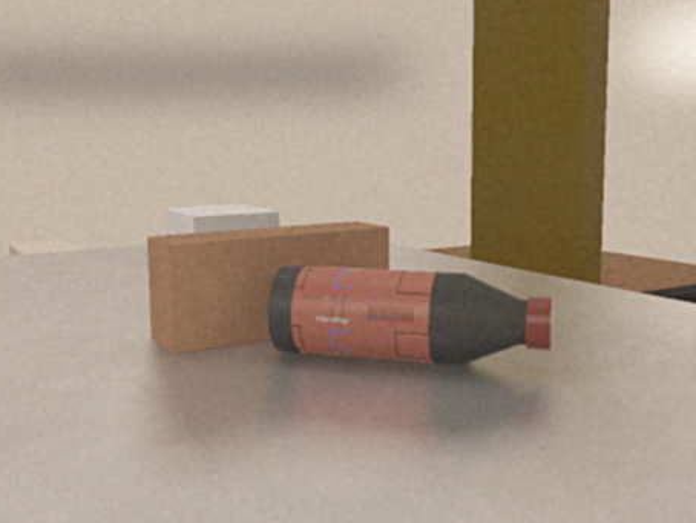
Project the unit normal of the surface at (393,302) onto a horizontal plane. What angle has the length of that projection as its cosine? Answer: 28°.
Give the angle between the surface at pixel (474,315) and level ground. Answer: 72°.
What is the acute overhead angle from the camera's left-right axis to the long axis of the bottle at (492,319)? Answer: 16°.
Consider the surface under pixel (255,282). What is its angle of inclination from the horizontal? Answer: 90°.
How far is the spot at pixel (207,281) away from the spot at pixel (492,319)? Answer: 17.7 cm.
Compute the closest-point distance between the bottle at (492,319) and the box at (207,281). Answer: 0.7 cm.
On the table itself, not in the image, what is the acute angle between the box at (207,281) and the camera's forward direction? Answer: 59°.
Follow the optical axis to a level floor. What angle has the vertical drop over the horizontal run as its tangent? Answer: 9°.
